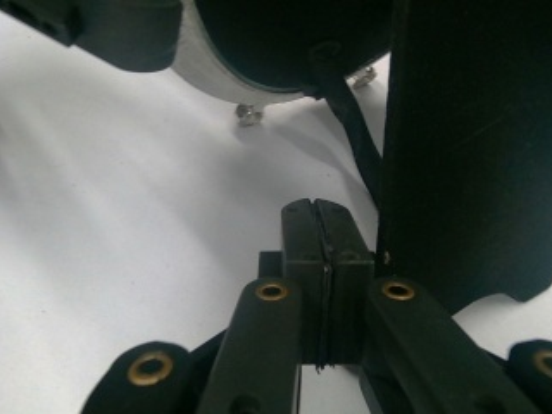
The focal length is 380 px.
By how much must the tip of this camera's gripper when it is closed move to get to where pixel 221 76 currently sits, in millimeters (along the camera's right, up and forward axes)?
(-27, 46, 2)

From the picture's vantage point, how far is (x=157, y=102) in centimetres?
17.7

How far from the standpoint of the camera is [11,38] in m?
0.210

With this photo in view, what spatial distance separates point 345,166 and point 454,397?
116 millimetres

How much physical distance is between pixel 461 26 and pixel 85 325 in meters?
0.132

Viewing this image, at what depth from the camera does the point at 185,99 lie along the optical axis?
178 millimetres

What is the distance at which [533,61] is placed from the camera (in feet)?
0.274

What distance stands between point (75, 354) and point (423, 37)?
12.8 cm

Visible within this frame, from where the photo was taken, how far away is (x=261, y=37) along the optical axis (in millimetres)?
112

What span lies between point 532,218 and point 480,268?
1.9 centimetres

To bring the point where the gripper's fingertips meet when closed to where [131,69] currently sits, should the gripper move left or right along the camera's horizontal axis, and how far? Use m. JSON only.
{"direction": "left", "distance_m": 0.044}

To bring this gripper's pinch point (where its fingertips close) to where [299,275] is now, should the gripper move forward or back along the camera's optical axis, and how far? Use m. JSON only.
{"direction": "back", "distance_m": 0.045}

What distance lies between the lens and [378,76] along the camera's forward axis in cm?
18.4

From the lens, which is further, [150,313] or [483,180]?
[150,313]

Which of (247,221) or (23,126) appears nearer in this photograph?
(247,221)

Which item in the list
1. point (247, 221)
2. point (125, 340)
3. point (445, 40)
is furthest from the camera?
point (247, 221)

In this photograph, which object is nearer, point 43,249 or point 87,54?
point 43,249

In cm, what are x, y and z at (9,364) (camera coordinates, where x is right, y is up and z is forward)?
(-8.1, -4.8, 11.3)

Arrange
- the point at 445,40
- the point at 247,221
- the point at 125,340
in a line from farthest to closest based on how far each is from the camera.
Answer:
1. the point at 247,221
2. the point at 125,340
3. the point at 445,40

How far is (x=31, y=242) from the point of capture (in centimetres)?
13.7

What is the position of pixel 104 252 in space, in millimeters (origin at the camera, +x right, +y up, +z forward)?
(-61, -16, 134)

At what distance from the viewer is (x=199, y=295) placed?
0.407ft

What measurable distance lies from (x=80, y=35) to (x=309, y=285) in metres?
0.073

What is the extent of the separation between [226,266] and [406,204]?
6.7 centimetres

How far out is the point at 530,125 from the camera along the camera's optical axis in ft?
0.292

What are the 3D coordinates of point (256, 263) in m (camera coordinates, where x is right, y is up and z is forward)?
(-0.007, -0.019, 0.129)

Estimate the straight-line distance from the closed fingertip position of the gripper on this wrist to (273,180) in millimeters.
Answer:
43
